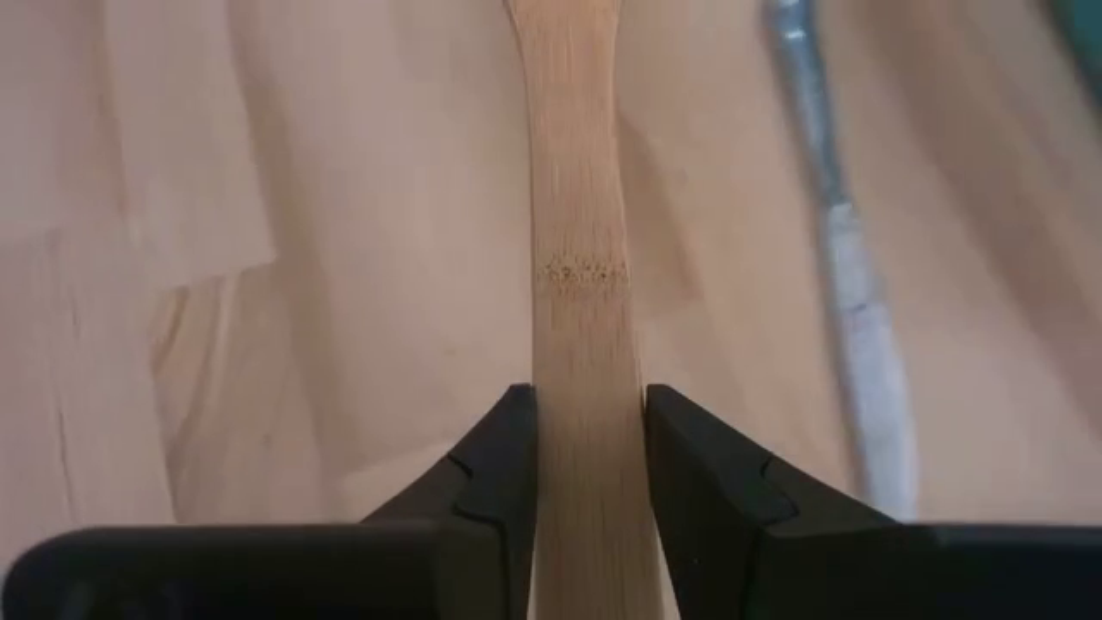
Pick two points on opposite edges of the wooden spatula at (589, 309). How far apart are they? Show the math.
Actual size ≈ 1.9 cm
Edges: (533, 312), (633, 307)
Size in the image = √((633 − 533)² + (312 − 307)²) = 100 px
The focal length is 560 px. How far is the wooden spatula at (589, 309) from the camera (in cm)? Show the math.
Distance = focal length × actual size / size in the image = 560 × 1.9 / 100 = 10.6 cm
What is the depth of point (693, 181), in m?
0.210
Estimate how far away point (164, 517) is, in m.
0.167
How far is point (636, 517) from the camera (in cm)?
9.3
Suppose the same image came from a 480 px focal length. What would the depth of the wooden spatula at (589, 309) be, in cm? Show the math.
Distance = focal length × actual size / size in the image = 480 × 1.9 / 100 = 9.1 cm
